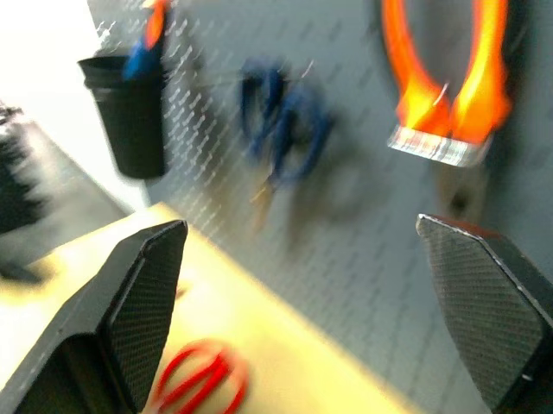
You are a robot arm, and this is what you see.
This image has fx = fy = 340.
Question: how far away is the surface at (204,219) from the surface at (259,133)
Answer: 29.3cm

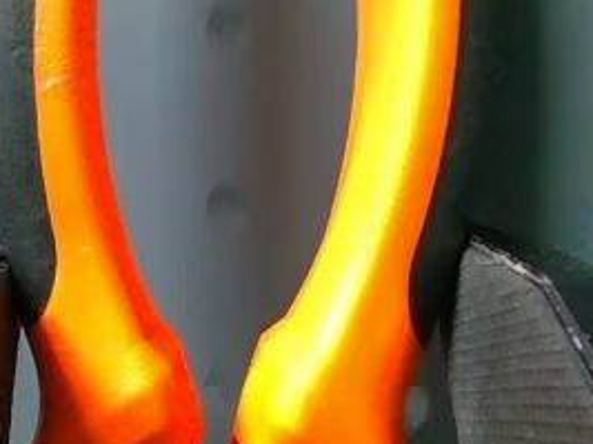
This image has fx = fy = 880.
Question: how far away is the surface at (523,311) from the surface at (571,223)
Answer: 3.4cm

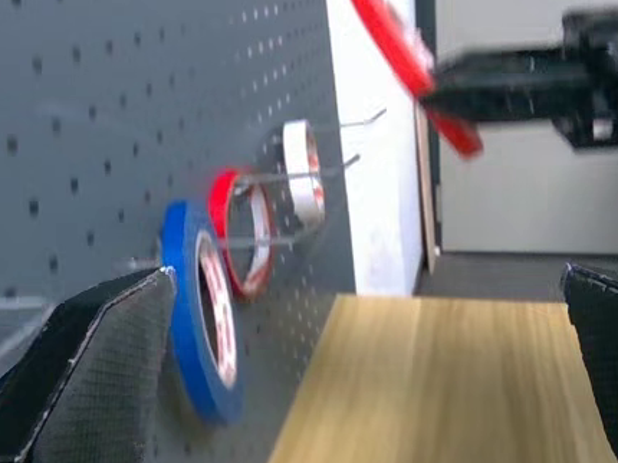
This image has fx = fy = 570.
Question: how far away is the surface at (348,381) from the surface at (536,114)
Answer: 31.4cm

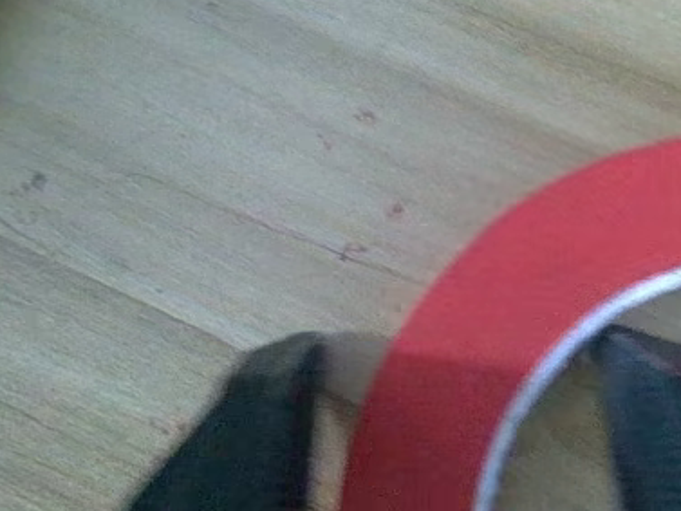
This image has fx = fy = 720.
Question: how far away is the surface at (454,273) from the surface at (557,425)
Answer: 2.8cm

